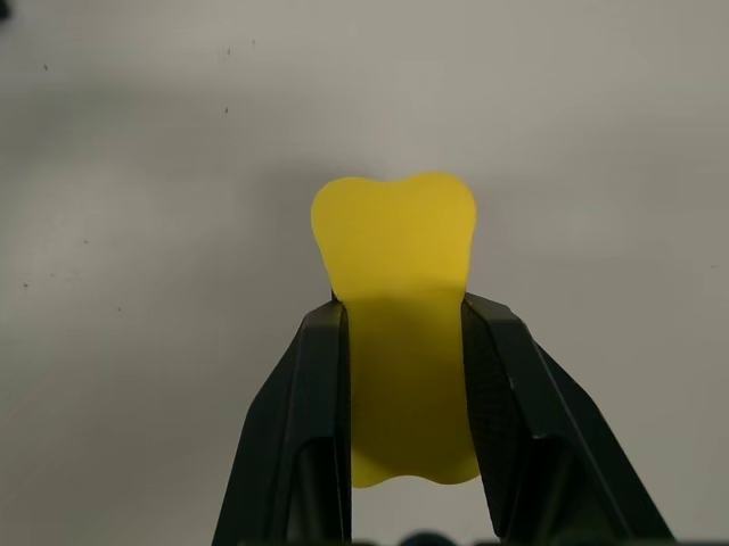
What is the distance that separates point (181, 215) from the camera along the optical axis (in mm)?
153

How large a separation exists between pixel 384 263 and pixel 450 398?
3.0 centimetres

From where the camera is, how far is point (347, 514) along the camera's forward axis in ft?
0.229

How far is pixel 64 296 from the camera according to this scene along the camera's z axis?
5.73 inches

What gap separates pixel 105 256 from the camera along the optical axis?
5.85 inches

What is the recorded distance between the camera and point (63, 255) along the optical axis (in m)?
0.148

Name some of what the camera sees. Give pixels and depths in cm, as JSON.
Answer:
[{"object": "yellow eraser", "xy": [399, 329], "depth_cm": 9.2}]

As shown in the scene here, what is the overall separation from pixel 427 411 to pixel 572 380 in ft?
0.097

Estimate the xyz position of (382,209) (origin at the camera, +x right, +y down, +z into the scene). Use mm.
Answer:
(5, -14, 98)

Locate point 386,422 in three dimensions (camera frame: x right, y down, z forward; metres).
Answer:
(0.006, 0.030, 0.088)

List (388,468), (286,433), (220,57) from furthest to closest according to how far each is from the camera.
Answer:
1. (220,57)
2. (388,468)
3. (286,433)

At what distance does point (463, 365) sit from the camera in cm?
9.0

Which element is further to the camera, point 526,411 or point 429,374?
point 429,374

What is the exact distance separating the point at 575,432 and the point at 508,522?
20 mm

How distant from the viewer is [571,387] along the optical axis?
6.8 centimetres

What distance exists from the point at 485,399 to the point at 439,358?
16mm

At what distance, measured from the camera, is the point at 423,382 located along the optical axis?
0.089 meters

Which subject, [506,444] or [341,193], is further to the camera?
[341,193]
